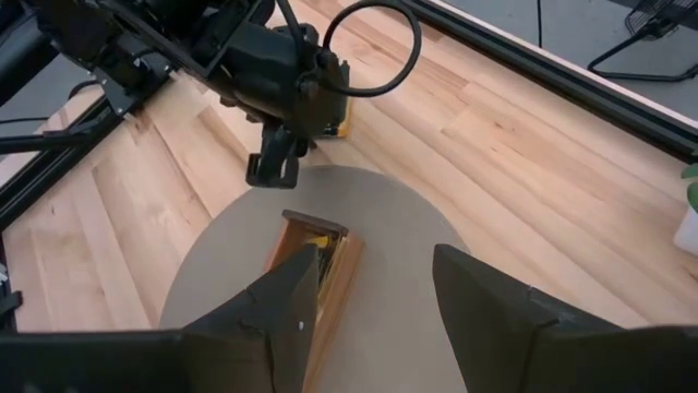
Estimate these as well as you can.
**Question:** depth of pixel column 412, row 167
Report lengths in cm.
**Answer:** 39.7cm.

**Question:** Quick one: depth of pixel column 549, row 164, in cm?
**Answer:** 34.8cm.

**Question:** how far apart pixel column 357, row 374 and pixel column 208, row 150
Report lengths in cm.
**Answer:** 37.1cm.

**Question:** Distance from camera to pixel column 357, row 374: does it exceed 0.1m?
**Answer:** Yes.

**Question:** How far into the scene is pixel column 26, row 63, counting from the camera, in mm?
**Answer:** 756mm.

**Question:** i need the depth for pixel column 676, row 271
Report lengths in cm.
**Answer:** 28.2cm.

